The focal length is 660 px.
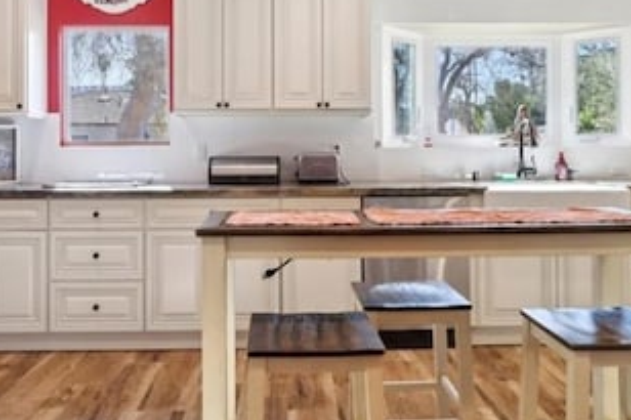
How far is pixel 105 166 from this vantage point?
4158mm

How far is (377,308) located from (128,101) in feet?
8.45

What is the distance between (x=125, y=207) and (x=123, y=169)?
0.65m

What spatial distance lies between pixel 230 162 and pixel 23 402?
1668 millimetres

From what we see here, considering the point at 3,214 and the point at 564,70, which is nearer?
the point at 3,214

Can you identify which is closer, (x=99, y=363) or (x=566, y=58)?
(x=99, y=363)

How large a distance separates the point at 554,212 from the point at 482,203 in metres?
1.34

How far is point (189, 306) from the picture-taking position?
3670 millimetres

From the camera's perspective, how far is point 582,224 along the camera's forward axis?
2.01 m

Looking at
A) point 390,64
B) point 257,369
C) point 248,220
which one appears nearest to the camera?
point 257,369

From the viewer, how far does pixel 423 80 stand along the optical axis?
443 centimetres

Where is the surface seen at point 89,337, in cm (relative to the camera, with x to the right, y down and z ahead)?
(-127, 70, 369)

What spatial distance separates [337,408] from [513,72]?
108 inches

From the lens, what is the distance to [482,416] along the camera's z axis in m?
2.86

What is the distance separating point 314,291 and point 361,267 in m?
0.30

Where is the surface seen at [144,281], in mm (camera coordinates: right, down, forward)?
(-956, 389, 3656)

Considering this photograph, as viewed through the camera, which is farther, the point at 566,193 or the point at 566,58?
the point at 566,58

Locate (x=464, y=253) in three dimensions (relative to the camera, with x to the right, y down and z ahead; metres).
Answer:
(0.44, 0.12, 1.99)

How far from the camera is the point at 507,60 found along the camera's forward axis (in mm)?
4526

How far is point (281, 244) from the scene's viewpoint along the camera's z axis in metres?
1.94

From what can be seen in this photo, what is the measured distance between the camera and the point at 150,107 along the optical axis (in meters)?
4.17

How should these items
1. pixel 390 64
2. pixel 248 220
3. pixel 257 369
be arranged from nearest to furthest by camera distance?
pixel 257 369
pixel 248 220
pixel 390 64

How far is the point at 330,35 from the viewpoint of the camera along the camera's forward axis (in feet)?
12.5
